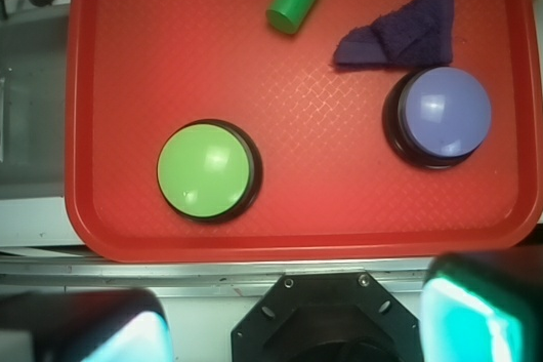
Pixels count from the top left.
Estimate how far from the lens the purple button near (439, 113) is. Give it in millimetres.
255 millimetres or so.
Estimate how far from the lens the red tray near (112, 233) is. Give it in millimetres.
276 millimetres or so.
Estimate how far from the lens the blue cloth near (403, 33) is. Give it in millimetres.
266 millimetres or so.
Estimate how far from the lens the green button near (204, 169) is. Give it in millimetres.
249 millimetres or so.
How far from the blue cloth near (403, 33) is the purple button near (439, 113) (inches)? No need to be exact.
Roughly 3 inches.
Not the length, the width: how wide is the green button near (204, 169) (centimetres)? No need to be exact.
Just about 7 centimetres.
